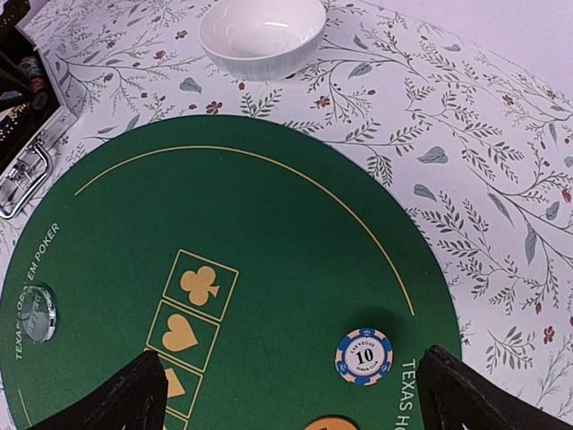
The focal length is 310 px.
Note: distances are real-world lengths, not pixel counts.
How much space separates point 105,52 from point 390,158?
39.6cm

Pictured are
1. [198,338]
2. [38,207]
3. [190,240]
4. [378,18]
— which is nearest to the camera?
[198,338]

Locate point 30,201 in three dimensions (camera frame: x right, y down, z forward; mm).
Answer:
(-305, -14, 272)

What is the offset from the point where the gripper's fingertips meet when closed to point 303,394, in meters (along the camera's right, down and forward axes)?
(0.010, 0.085, 0.110)

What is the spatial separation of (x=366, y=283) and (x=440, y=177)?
117mm

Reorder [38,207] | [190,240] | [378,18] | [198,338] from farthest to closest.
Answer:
[378,18]
[38,207]
[190,240]
[198,338]

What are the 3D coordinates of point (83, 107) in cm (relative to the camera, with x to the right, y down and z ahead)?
(-25.3, -13.0, 30.5)

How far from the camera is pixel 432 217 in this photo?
0.784 ft

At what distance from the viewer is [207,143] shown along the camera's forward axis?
0.888ft

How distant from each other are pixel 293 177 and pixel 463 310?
0.599 feet

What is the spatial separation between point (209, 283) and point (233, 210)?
63mm

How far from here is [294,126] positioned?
0.892ft

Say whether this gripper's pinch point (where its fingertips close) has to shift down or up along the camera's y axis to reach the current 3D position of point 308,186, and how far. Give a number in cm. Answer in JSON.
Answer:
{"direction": "up", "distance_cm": 7.4}

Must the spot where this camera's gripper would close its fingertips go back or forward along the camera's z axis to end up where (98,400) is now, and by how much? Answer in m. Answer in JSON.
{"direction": "back", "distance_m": 0.035}

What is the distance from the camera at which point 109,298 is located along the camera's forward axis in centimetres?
23.3

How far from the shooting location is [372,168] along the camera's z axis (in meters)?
0.255

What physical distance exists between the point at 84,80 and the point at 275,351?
1.315 feet

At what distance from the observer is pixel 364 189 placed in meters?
0.248

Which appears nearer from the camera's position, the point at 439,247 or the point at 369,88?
the point at 439,247

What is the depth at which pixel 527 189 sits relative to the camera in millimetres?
240

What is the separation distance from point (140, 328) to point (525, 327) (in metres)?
0.340

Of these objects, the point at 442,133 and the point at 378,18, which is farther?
the point at 378,18

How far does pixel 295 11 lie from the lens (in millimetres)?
257

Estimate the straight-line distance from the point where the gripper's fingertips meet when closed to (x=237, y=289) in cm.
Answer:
14.3

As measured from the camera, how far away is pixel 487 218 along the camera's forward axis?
0.235 m

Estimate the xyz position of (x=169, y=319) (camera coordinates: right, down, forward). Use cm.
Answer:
(-9.6, 8.6, 22.6)

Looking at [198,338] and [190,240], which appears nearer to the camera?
[198,338]
